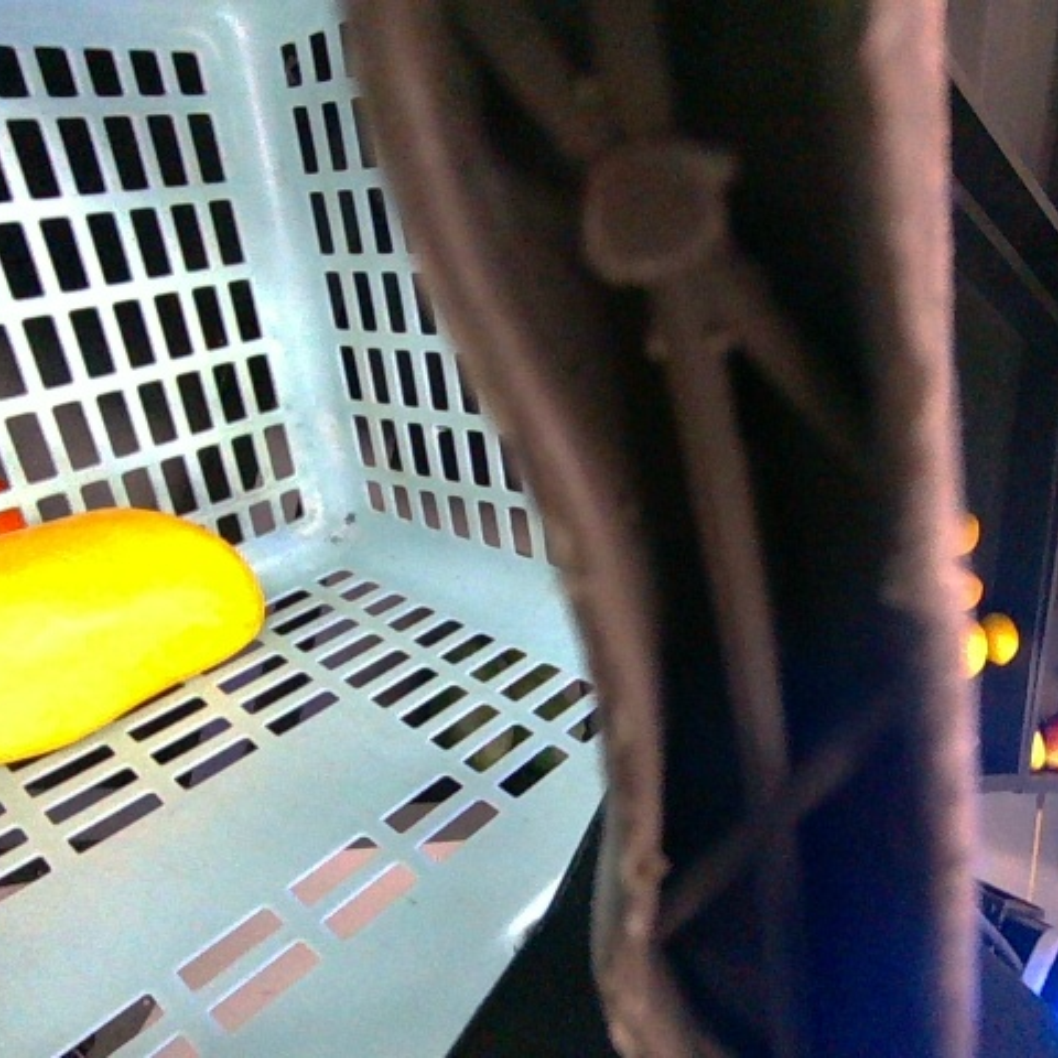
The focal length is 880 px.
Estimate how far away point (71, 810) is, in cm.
24.7
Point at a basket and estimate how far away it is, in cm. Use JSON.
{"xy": [452, 583], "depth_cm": 32.9}
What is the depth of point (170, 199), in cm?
28.1
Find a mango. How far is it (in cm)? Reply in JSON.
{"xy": [56, 631], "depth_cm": 24.2}
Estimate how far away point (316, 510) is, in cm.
35.2
